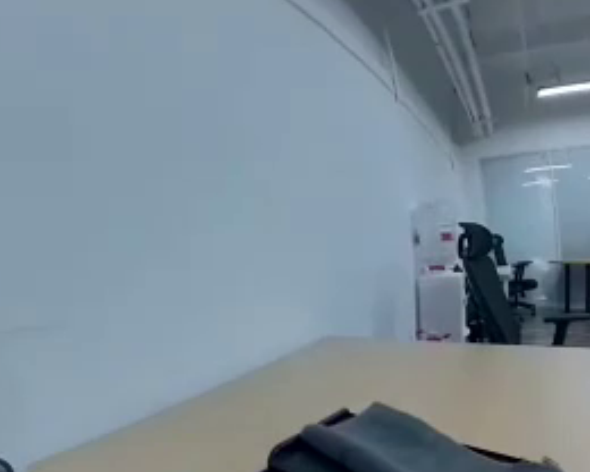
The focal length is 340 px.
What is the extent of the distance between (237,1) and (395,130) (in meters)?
1.381

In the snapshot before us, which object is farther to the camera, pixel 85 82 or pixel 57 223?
pixel 85 82

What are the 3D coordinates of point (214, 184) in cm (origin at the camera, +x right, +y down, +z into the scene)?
(-18.9, -12.6, 81.5)

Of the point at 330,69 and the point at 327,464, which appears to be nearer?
the point at 327,464

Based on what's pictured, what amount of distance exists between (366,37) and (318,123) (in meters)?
1.156

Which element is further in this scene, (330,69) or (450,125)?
(450,125)

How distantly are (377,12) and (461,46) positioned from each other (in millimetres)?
757

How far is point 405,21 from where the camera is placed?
276.1 centimetres

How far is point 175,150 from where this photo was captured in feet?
2.404

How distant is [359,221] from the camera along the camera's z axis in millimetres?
1485

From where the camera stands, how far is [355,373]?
2.420ft

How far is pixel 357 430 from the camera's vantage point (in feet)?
1.094

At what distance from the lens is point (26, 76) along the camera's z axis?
1.556 ft

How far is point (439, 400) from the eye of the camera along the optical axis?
548 mm

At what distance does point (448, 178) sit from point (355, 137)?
2.188 m

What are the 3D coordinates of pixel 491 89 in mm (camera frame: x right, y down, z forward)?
(2372, -1794, 3989)

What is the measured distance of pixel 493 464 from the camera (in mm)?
255

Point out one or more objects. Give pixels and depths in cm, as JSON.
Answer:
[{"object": "cloth", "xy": [432, 468], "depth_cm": 25.8}]
